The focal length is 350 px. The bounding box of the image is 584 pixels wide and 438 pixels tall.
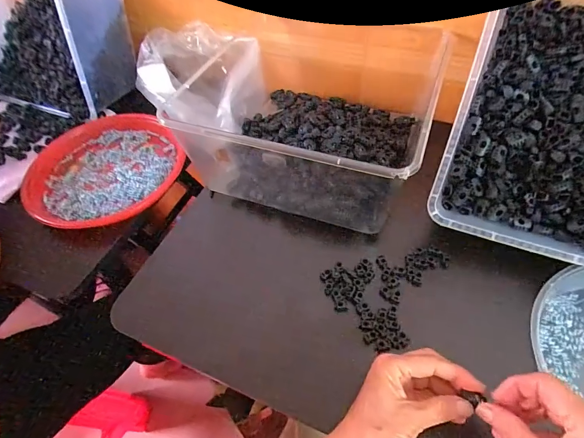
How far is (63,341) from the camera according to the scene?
1.892 ft

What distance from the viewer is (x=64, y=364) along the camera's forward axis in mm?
583

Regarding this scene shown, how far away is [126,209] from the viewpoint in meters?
0.51

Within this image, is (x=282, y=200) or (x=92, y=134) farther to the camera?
(x=92, y=134)

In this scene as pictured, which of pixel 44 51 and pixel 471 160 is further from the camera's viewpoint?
pixel 44 51

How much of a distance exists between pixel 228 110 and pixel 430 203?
0.34m

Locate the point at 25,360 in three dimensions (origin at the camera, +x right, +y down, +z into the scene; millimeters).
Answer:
(-405, 215, 531)

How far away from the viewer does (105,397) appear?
0.98 m

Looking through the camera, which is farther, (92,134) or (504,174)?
(92,134)

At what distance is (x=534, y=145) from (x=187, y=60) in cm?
58.6

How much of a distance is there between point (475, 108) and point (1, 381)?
73.8 centimetres

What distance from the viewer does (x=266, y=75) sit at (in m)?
0.63

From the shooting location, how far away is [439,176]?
0.38 meters

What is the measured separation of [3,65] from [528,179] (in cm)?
95.6

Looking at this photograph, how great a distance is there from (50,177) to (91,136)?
105 millimetres

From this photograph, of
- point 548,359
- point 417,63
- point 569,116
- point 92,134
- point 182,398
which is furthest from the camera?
point 182,398

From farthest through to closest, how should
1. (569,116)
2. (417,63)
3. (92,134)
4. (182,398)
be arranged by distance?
(182,398), (92,134), (417,63), (569,116)

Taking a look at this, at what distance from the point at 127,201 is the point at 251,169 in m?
0.19

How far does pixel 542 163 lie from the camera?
0.38 metres

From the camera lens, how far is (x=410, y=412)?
28.2cm

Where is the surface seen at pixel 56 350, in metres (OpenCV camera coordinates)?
(-0.383, 0.214, 0.570)

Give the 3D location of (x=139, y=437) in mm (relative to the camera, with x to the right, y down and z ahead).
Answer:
(-418, 596, 957)

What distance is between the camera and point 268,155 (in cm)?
38.9
